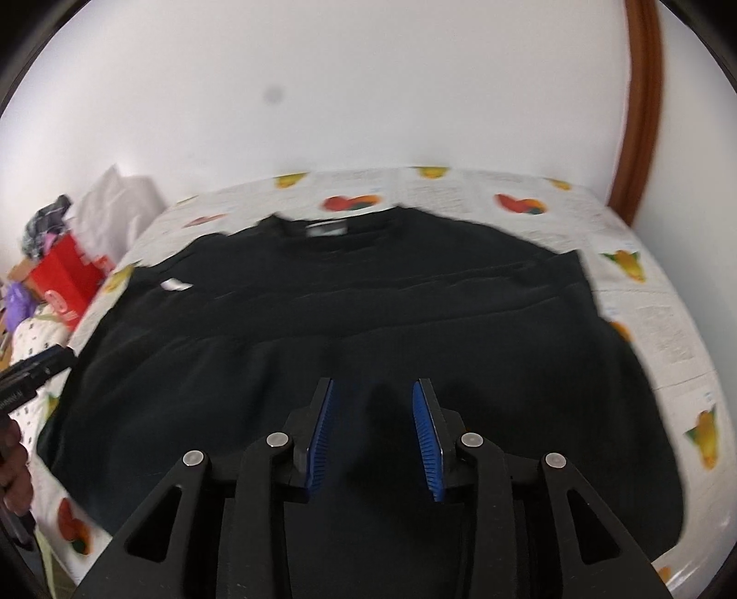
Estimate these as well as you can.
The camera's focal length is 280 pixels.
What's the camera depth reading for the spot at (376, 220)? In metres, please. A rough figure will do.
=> approx. 0.31 m
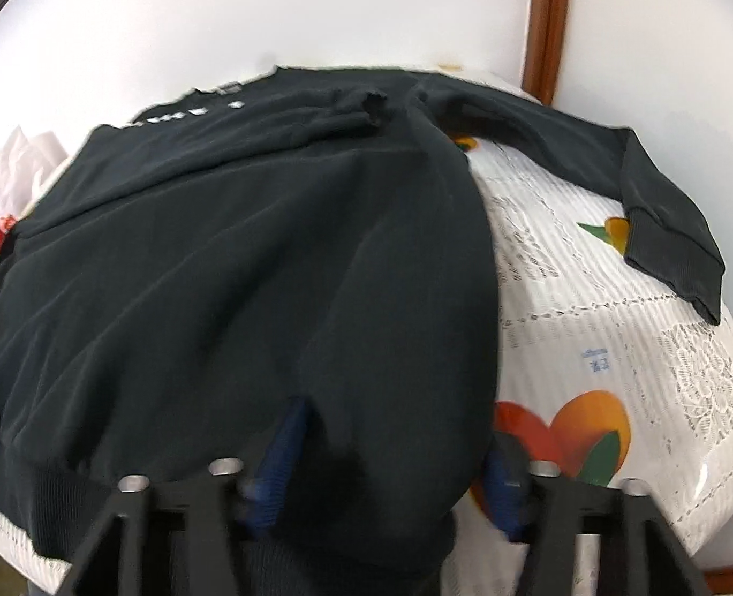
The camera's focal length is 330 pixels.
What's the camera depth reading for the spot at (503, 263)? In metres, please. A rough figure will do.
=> approx. 0.16 m
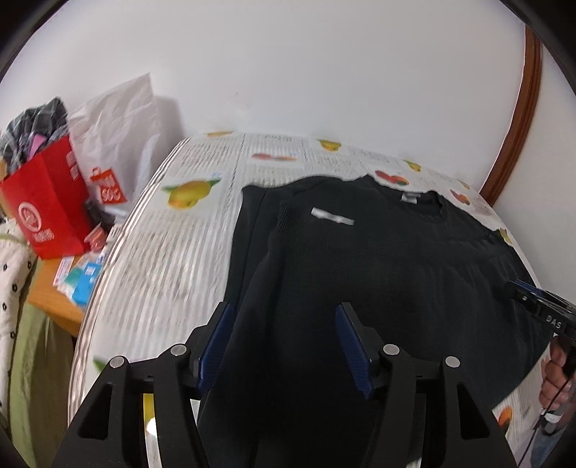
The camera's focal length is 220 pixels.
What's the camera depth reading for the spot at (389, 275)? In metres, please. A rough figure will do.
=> approx. 0.21 m
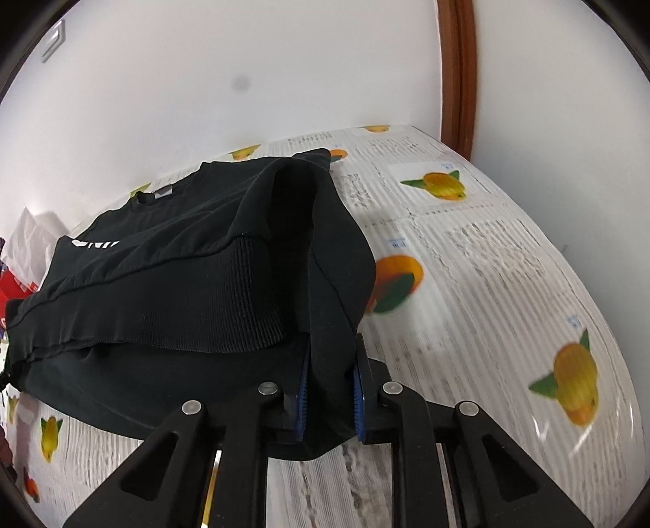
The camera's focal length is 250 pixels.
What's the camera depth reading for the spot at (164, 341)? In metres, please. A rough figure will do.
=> approx. 0.15 m
